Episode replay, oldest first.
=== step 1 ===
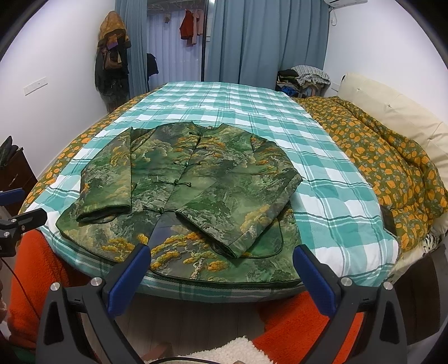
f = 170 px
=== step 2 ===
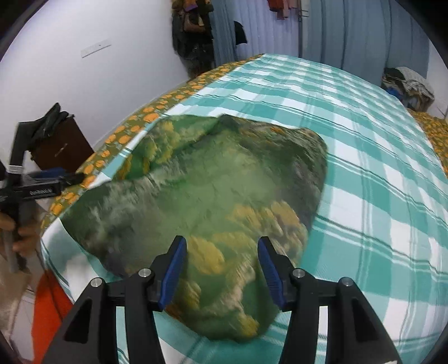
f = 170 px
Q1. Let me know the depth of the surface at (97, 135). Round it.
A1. 132 cm.

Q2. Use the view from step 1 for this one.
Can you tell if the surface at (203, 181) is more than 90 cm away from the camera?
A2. No

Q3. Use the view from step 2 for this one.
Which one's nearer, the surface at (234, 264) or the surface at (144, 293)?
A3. The surface at (144, 293) is the nearer one.

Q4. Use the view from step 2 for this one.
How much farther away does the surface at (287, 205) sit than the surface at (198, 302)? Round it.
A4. 6 cm behind.

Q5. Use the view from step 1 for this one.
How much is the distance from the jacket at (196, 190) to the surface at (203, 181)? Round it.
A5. Best guess: 4 cm.

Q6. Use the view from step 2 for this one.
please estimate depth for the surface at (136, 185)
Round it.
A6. That's 15 cm.

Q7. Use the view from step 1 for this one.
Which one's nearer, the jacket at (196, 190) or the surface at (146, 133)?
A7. That's the jacket at (196, 190).

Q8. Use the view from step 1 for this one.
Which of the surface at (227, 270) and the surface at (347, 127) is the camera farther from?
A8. The surface at (347, 127) sits farther back.

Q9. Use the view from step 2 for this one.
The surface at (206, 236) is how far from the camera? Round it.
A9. Somewhere near 14 cm.

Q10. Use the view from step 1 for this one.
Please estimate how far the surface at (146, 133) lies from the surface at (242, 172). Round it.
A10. The distance is about 44 cm.

